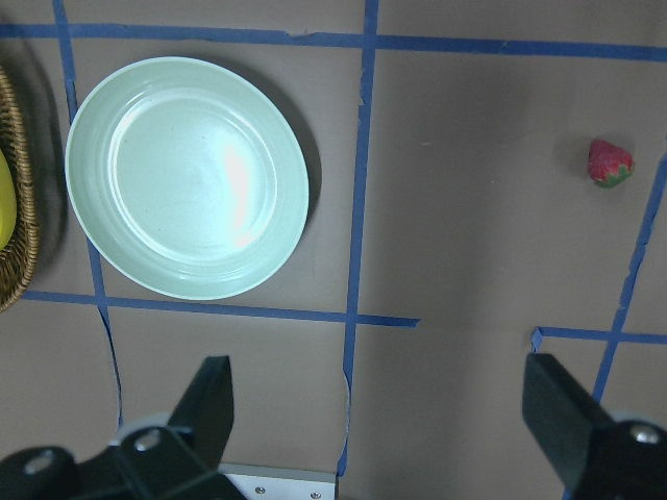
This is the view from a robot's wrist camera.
The axial distance from the jaws to the gripped strawberry is 21.8 cm.
I need to move sideways to line up with the gripped strawberry, and the move is 18.1 cm right.
